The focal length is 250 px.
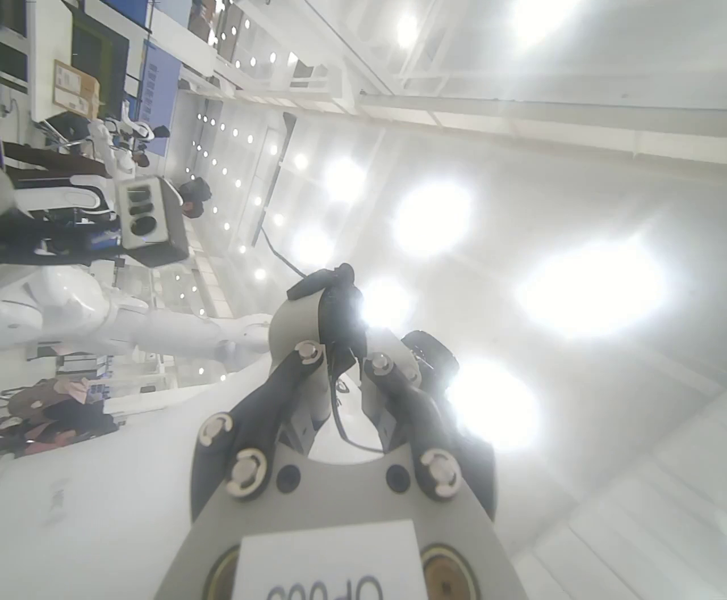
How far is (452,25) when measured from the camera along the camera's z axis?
3.54 meters

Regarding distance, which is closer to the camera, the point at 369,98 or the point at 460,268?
the point at 460,268

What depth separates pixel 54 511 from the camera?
0.22 m

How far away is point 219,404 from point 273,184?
6.53m

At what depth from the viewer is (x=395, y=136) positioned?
4537 mm

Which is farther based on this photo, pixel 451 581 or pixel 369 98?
pixel 369 98

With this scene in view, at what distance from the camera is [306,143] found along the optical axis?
18.609 ft

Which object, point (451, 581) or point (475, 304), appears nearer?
point (451, 581)

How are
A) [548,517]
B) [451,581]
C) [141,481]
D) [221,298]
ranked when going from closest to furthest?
[451,581] < [141,481] < [548,517] < [221,298]

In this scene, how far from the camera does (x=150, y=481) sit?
25.5cm

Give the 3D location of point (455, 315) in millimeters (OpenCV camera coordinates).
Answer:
(1746, 280, 4157)

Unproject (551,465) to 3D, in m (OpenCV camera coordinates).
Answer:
(2.922, 2.426, 3.670)

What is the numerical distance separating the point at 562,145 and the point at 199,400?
4368mm

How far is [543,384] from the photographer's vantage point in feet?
11.67

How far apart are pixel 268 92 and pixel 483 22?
453.4cm

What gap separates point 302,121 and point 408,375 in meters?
7.09

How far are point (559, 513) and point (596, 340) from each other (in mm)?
2679

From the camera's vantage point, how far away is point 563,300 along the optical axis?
3.28m

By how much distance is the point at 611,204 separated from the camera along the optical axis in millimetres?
2845

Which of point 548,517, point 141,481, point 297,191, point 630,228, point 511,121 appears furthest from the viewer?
point 297,191

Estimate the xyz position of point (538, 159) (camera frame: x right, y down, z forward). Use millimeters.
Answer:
(2412, -1759, 3231)

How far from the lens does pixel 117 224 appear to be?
195mm

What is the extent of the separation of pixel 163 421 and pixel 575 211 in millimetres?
4216
